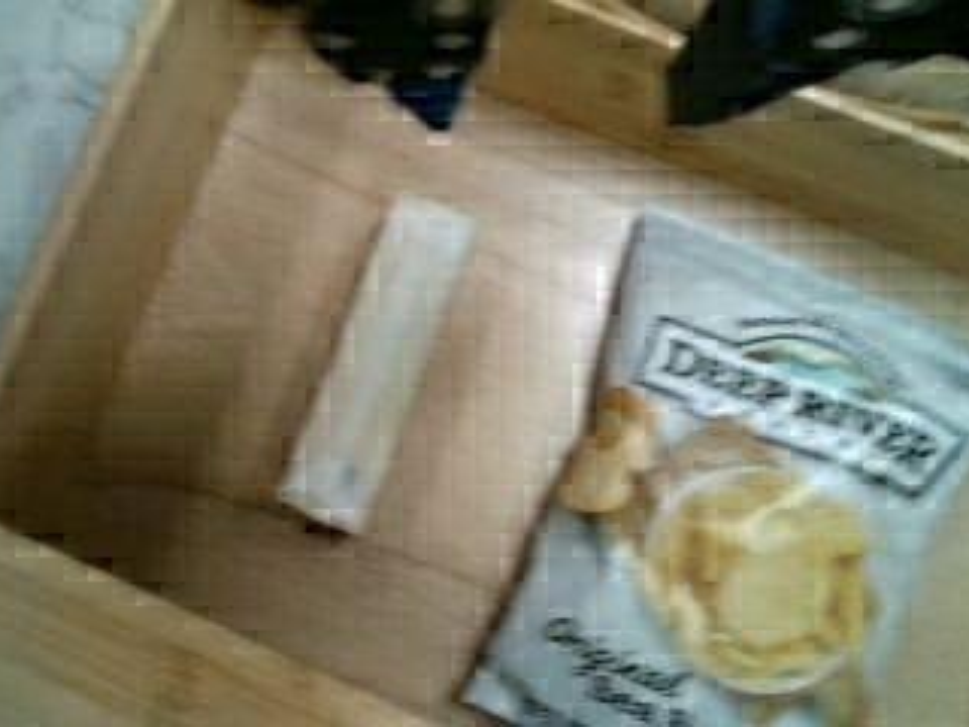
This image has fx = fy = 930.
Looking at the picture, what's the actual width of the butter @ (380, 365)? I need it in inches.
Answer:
About 1.2 inches.
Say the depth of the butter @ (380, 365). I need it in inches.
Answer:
About 12.6 inches.
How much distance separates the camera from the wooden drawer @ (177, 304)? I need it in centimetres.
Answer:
About 35.8 centimetres.
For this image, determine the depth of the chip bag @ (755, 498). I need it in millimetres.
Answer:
About 296 millimetres.
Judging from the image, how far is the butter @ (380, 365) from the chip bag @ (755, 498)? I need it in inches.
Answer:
About 5.0 inches.
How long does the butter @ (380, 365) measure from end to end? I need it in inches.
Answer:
About 4.6 inches.
